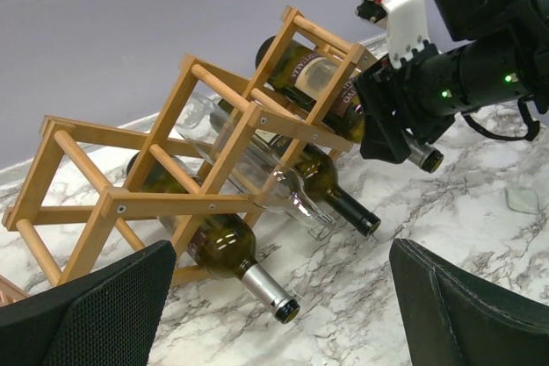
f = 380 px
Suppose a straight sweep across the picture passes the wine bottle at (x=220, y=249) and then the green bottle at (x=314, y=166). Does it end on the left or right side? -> right
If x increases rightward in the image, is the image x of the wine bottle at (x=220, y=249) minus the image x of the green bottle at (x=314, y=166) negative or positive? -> negative
